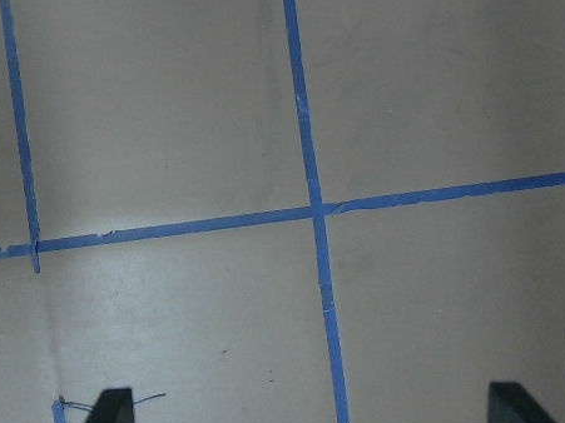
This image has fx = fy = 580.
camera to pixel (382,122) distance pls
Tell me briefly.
Roughly 48.6cm.

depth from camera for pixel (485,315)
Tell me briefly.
Somewhere near 49.5cm.

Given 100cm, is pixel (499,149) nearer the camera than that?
Yep.

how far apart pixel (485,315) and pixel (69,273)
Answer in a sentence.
I get 35.7cm.

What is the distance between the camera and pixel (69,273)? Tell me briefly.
Somewhere near 50.8cm.

